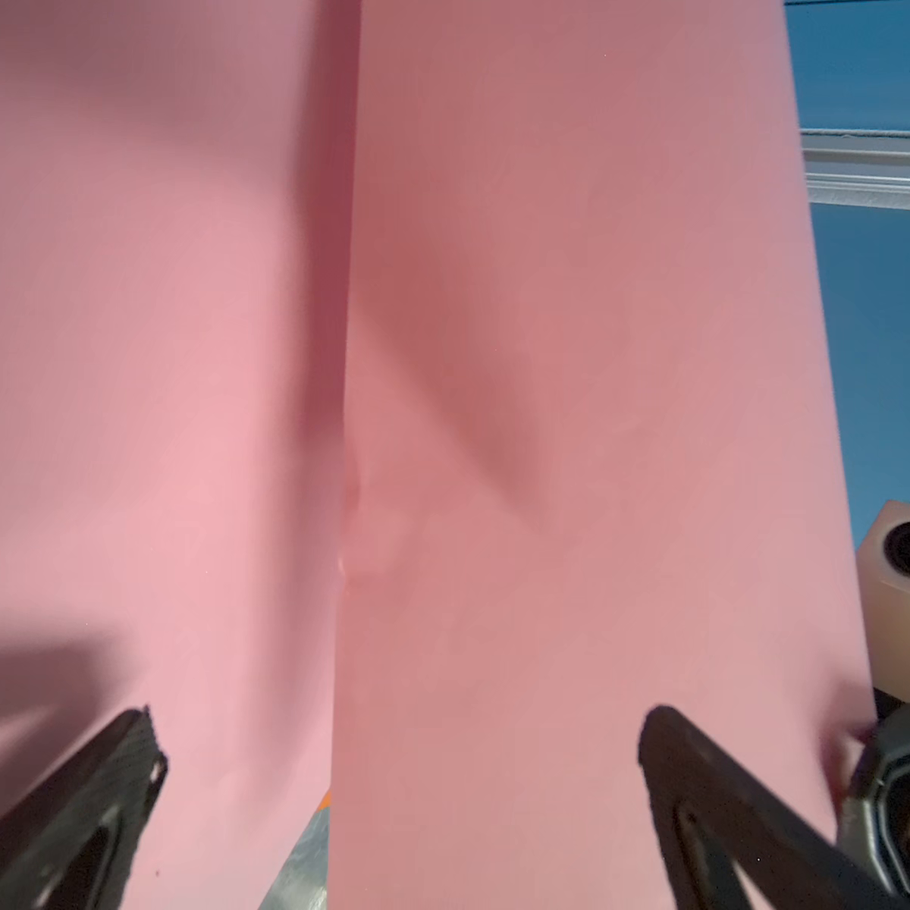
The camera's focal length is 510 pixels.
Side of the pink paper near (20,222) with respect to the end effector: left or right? left
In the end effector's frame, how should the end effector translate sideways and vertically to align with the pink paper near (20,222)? 0.050 m to the left / 0.083 m up
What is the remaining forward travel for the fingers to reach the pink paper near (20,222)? approx. 0.009 m
